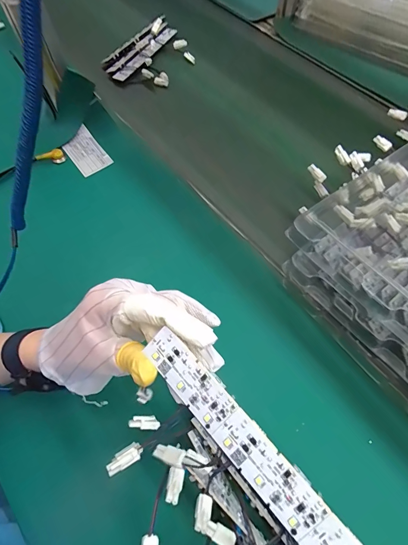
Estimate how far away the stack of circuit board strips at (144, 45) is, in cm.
62.0
